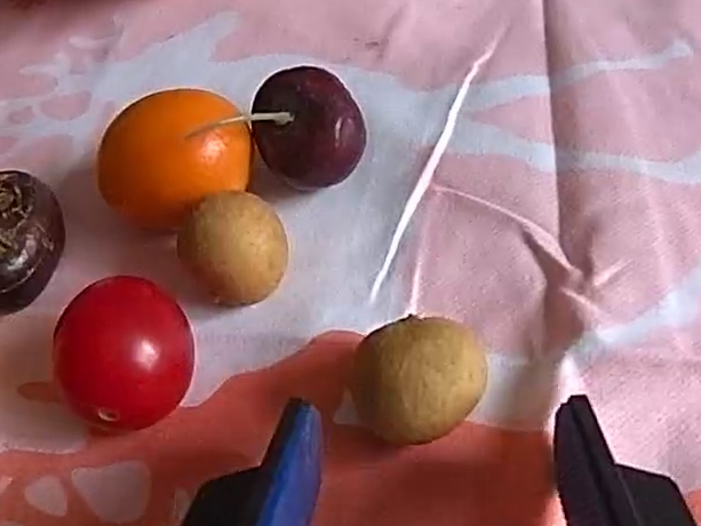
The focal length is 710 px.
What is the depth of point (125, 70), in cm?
21.3
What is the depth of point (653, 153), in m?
0.18
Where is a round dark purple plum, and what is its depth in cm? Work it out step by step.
Position in the image: (313, 145)
Edge pixels: (279, 71), (336, 183)
Size in pixels = sqrt((336 - 279)**2 + (183 - 71)**2) = 126 px
True size ~ 3.1 cm
Distance = focal length * true size / size in pixels = 710 * 3.1 / 126 = 17.5 cm
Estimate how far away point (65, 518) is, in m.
0.12
